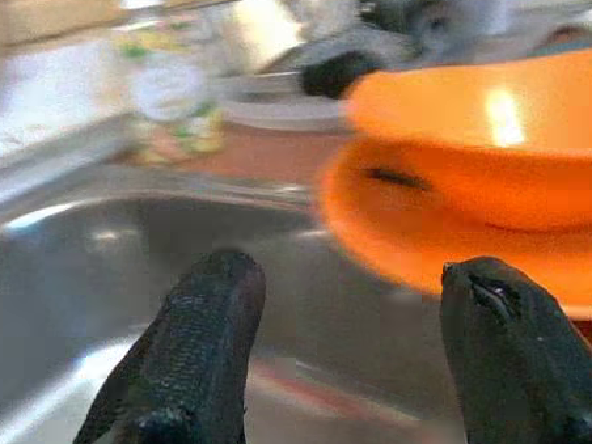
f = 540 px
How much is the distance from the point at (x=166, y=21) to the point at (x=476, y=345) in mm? ~421mm
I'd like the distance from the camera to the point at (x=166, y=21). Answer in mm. ~437mm
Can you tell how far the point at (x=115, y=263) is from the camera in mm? ~433mm
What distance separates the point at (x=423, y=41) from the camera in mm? ~580mm
